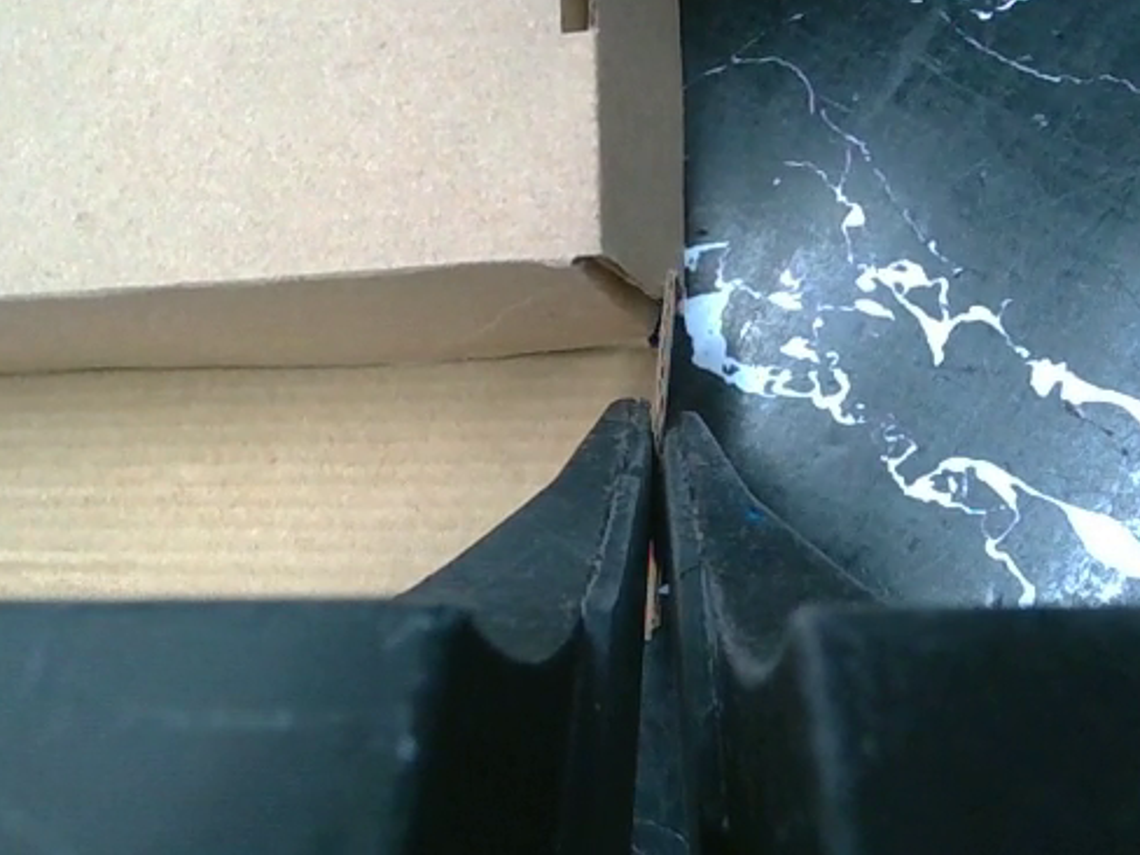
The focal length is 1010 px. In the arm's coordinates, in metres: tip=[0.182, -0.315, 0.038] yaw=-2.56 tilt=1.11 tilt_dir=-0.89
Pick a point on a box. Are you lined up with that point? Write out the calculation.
Box: pixel (190, 120)
Where the gripper would land if lowered straight down: (679, 443)
Error right in the picture ≈ -0.060 m
Error up in the picture ≈ 0.040 m
Picture right, in the arm's axes = (cos(yaw), sin(yaw)) = (cos(-2.56), sin(-2.56)) = (-0.836, -0.549)
Picture up, in the arm's axes = (-sin(yaw), cos(yaw)) = (0.549, -0.836)
Move = error right · picture right + error up · picture up = -0.060 · (-0.836, -0.549) + 0.040 · (0.549, -0.836) = (0.072, 0.000) m
New position = tip + move = (0.182, -0.315) + (0.072, 0.000) = (0.254, -0.315) m
Length of the move = √(0.072² + 0.000²) = 0.072 m
Lined up (within 0.02 m)? 0.072 ≥ 0.02, so no
